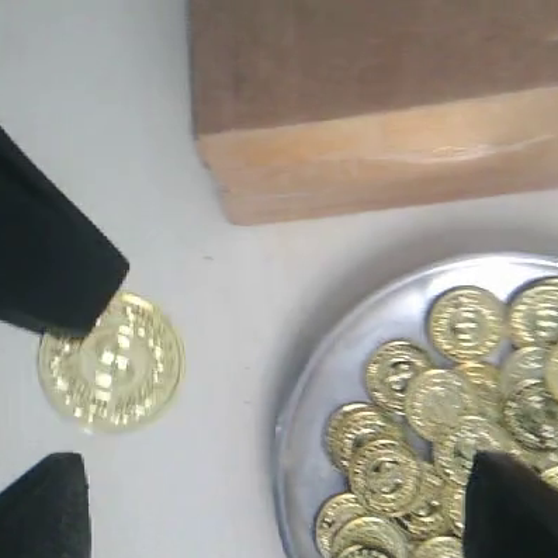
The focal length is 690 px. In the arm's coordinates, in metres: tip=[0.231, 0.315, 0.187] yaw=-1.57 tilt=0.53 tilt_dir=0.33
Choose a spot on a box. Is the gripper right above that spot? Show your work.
Box: pixel (339, 106)
Going straight down, the gripper lands at: (343, 440)
Offset right in the image ≈ 0.005 m
Offset up in the image ≈ 0.119 m
Image right, in the arm's axes = (cos(yaw), sin(yaw)) = (cos(-1.57), sin(-1.57)) = (0.001, -1.000)
Image up, in the arm's axes = (-sin(yaw), cos(yaw)) = (1.000, 0.001)
Move = offset right * image right + offset up * image up = 0.005 * (0.001, -1.000) + 0.119 * (1.000, 0.001) = (0.119, -0.005) m
Target = tip + move = (0.231, 0.315) + (0.119, -0.005) = (0.350, 0.310) m
Length of the move = sqrt(0.119^2 + (-0.005)^2) = 0.119 m
Lined up (within 0.02 m)? 0.119 >= 0.02, so no
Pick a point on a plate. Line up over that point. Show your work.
Plate: pixel (390, 315)
Going straight down, the gripper lands at: (343, 440)
Offset right in the image ≈ 0.022 m
Offset up in the image ≈ 0.058 m
Image right, in the arm's axes = (cos(yaw), sin(yaw)) = (cos(-1.57), sin(-1.57)) = (0.001, -1.000)
Image up, in the arm's axes = (-sin(yaw), cos(yaw)) = (1.000, 0.001)
Move = offset right * image right + offset up * image up = 0.022 * (0.001, -1.000) + 0.058 * (1.000, 0.001) = (0.058, -0.022) m
Target = tip + move = (0.231, 0.315) + (0.058, -0.022) = (0.289, 0.293) m
Length of the move = sqrt(0.058^2 + (-0.022)^2) = 0.062 m
Already lined up (within 0.02 m)? 0.062 >= 0.02, so no
